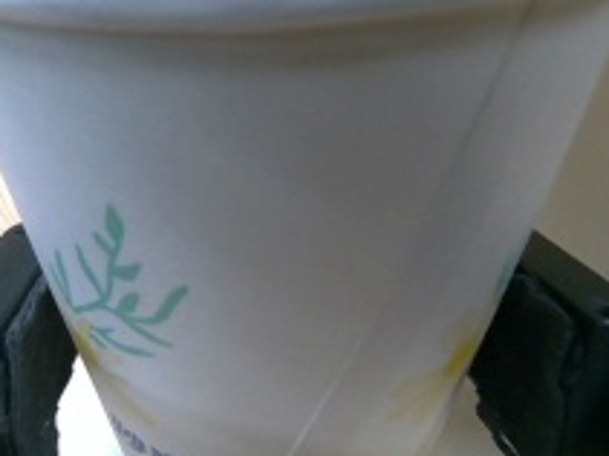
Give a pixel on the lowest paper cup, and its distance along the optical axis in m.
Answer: <292, 177>, 0.048 metres
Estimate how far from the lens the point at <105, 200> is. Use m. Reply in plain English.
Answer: In this image, the depth of the point at <105, 200> is roughly 0.050 metres.
